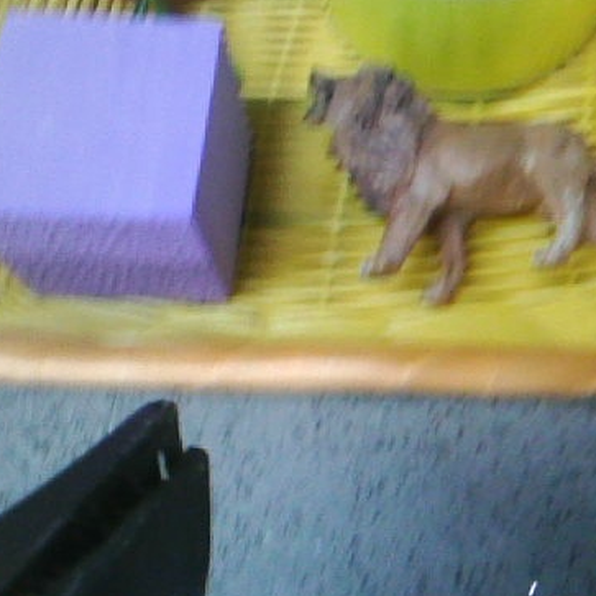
If a tag for the gripper must sit beside it facing away from the purple sponge, should it go on the gripper's right or left side?
Answer:
Right
Imagine a barrier running down the right edge of the frame. Which would be nearer to it sideways, the purple sponge or the tape?
Answer:
The tape
Scanning upward from the bottom edge of the image, which of the tape or the purple sponge do you hit last?
Answer:
The tape
